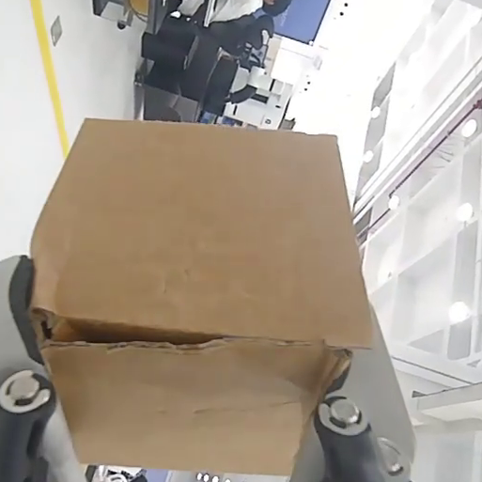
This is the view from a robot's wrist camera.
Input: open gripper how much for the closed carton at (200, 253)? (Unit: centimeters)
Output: Probably around 7.4 cm.
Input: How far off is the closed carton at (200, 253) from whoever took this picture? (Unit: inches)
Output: Close to 4.1 in.
